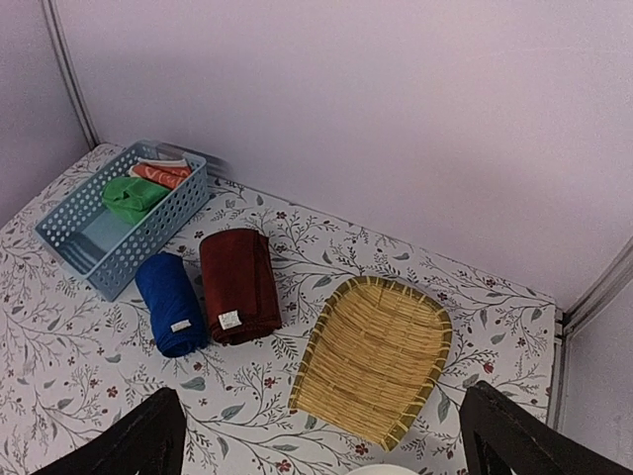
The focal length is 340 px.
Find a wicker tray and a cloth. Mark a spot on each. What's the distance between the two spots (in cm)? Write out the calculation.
Wicker tray: pixel (379, 345), depth ≈ 41.5 cm
Cloth: pixel (238, 282), depth ≈ 41.5 cm
Difference in the image plane ≈ 19.7 cm
Depth difference = 41.5 - 41.5 = 0.0 cm
Straight-line distance = √(difference in the image plane² + depth difference²) = √(19.7² + 0.0²) = 19.7 cm
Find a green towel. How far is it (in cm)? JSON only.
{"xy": [129, 197], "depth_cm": 51.5}
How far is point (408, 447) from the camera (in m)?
0.329
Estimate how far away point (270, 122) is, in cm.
50.4
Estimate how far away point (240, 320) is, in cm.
38.3
